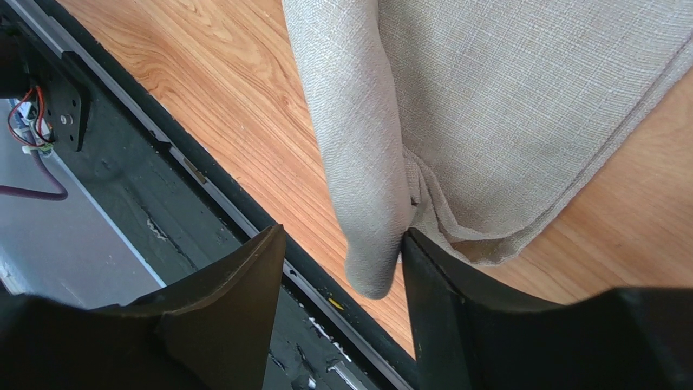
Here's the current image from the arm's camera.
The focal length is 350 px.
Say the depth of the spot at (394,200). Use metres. 0.144 metres
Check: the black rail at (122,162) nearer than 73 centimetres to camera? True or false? true
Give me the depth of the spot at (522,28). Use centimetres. 13.5 centimetres
